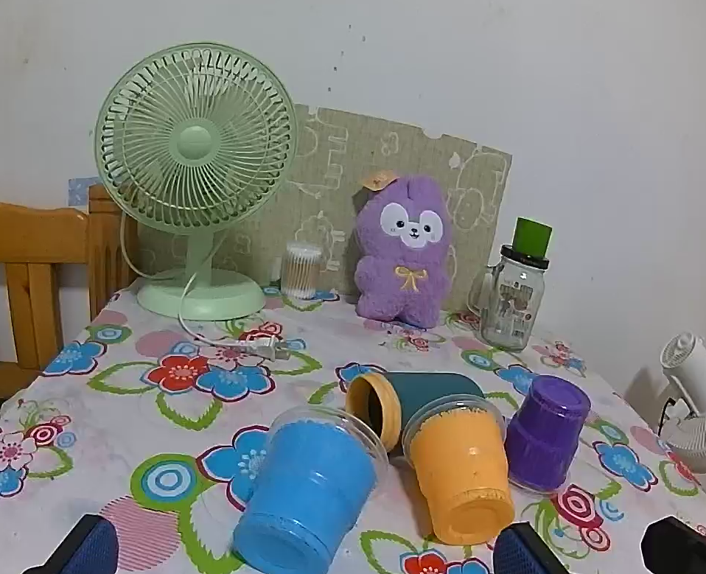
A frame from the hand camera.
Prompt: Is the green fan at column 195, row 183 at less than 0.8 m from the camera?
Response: yes

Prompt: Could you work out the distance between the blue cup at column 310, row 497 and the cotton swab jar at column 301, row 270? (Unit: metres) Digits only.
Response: 0.478

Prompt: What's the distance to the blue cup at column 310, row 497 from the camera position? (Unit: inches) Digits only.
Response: 7.9

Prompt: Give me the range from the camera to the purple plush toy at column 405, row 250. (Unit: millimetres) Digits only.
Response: 619

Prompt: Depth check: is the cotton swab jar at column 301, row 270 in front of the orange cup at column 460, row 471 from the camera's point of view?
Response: no

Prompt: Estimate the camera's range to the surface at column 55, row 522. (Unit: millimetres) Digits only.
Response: 198

